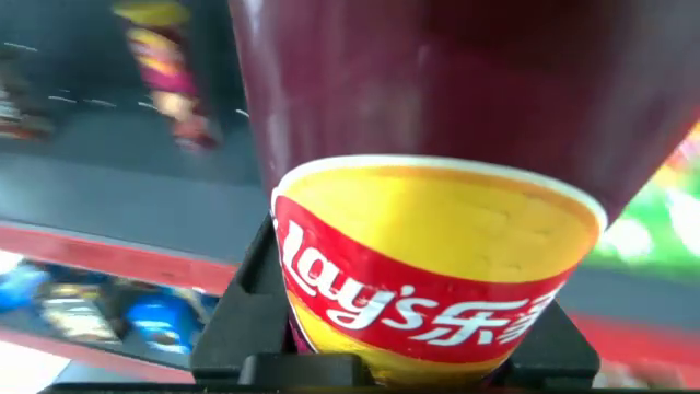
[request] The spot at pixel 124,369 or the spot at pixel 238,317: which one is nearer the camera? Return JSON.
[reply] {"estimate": "spot at pixel 238,317"}
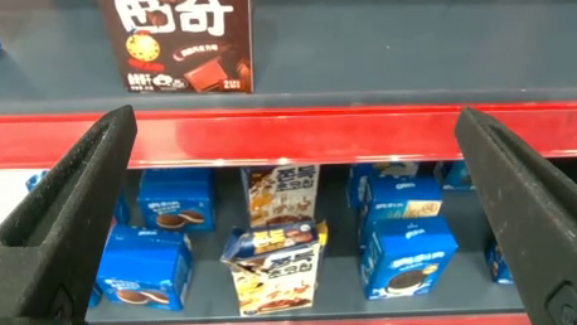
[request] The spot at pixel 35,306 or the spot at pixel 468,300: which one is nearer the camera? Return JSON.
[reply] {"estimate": "spot at pixel 35,306"}
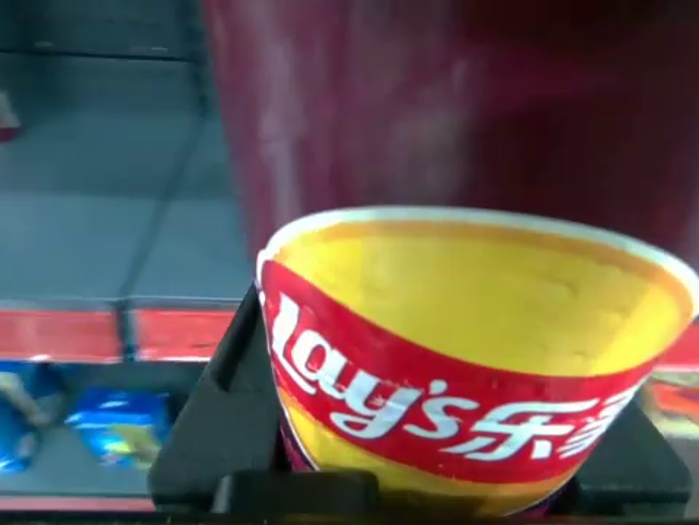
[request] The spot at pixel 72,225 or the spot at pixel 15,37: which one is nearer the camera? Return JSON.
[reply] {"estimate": "spot at pixel 72,225"}
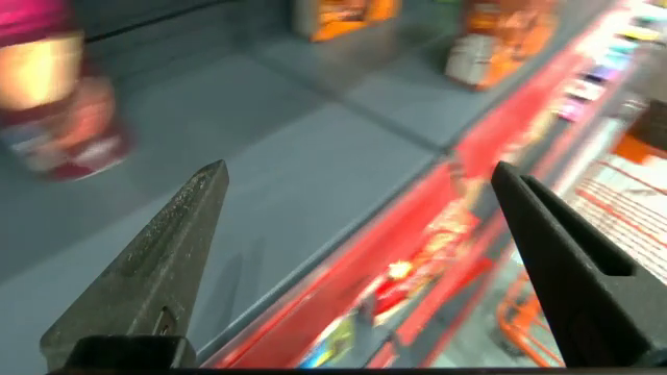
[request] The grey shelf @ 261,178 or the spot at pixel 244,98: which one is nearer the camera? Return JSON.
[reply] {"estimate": "grey shelf @ 261,178"}
